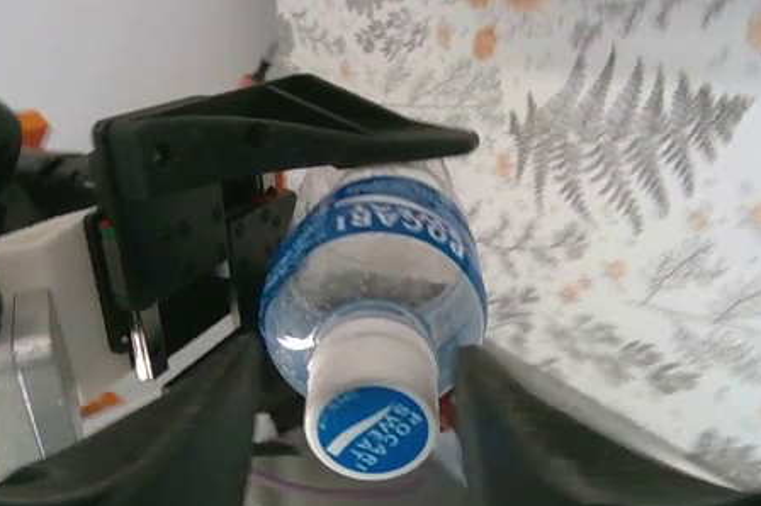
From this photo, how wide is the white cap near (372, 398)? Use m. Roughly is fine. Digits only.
0.03
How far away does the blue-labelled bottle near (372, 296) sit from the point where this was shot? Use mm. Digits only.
168
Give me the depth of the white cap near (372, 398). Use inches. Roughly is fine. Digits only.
5
